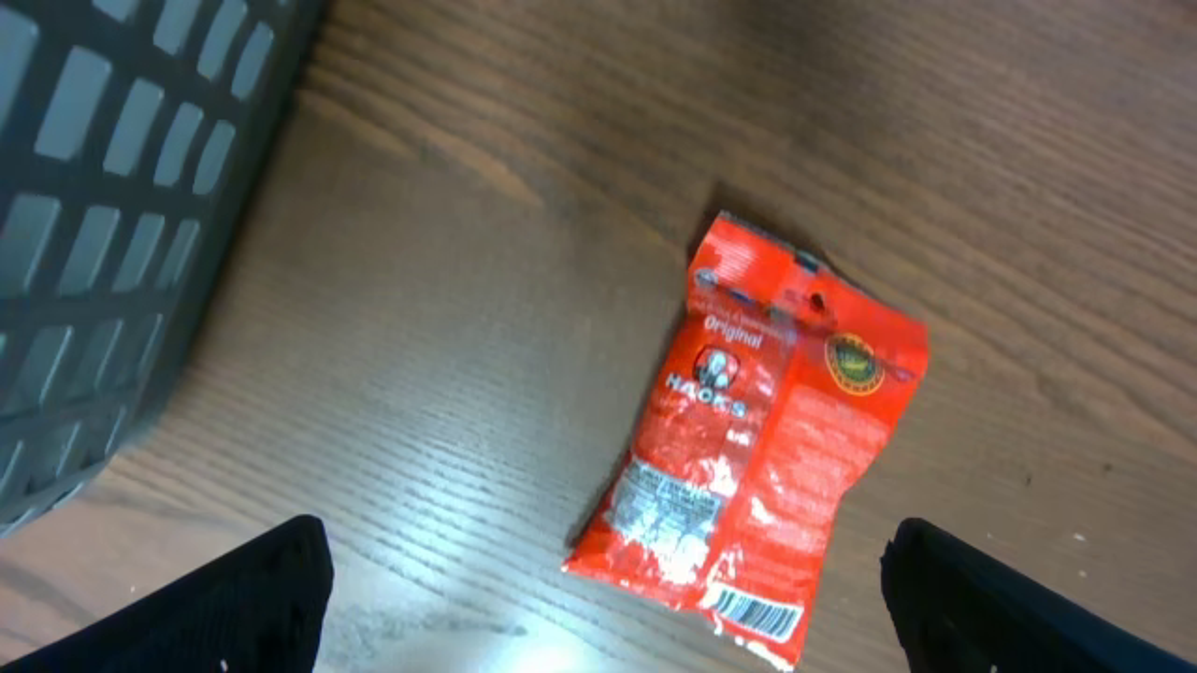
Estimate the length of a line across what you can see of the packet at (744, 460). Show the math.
Actual size: about 15.8 cm
Endpoints: (679, 610), (829, 269)
Size in pixels = sqrt((829 - 679)^2 + (610 - 269)^2) = 373 px
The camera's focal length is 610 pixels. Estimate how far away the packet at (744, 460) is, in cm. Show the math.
Depth = focal length * actual size / size in pixels = 610 * 15.8 / 373 = 25.8 cm
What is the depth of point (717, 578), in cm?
24.8
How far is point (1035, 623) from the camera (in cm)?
6.3
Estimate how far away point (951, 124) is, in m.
0.273
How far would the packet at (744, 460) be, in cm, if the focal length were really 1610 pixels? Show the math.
Depth = focal length * actual size / size in pixels = 1610 * 15.8 / 373 = 68.2 cm
